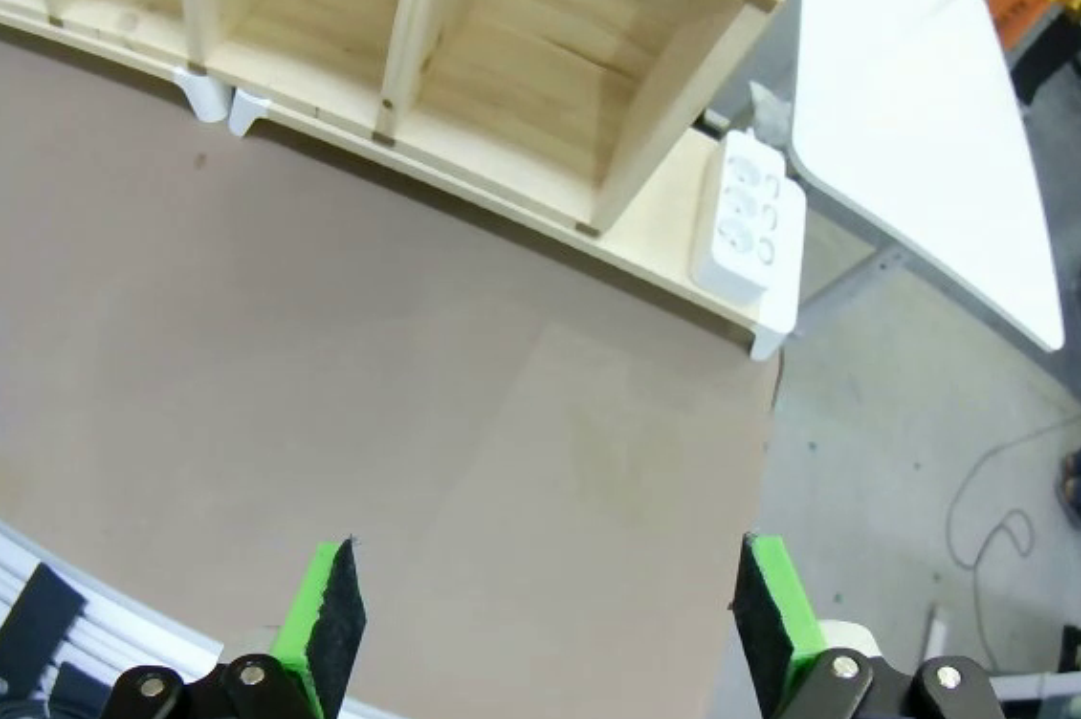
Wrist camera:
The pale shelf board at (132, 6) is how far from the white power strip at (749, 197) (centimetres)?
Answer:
about 61.8 centimetres
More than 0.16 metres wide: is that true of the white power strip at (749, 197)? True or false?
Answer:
false
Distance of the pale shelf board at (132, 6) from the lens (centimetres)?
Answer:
about 51.8 centimetres
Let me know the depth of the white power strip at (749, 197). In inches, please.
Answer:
about 24.1 inches
